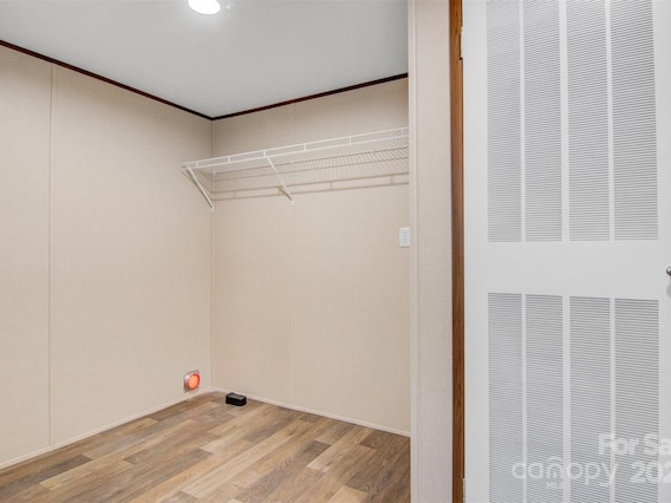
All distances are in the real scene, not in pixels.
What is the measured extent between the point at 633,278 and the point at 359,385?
1.92m

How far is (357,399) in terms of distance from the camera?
2740mm

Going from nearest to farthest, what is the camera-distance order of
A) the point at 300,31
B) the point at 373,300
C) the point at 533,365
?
the point at 533,365, the point at 300,31, the point at 373,300

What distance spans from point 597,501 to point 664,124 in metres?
1.21

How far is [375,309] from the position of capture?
2.66m

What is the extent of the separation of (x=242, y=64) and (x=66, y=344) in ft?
6.82

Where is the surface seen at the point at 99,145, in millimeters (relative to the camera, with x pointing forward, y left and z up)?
(2660, 1603, 720)

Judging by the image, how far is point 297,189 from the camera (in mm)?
3000

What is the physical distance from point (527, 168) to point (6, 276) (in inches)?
106

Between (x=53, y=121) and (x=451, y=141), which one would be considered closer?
(x=451, y=141)

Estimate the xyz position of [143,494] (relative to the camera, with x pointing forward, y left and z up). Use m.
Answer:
(1.96, 0.96, -1.22)

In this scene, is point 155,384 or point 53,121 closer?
point 53,121

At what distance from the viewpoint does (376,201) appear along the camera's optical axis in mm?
2661

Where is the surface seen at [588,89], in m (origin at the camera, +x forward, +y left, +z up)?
(1.25, -0.83, 0.53)

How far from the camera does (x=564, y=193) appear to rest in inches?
50.6

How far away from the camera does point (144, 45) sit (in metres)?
2.22

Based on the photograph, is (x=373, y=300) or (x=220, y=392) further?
(x=220, y=392)

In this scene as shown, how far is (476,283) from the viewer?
1.43 m

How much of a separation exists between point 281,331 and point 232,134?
1.75 meters

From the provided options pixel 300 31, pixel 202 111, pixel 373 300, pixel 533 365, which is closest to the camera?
pixel 533 365

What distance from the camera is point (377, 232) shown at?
8.70ft

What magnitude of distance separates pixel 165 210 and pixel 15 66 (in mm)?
1217

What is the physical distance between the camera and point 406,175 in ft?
8.37
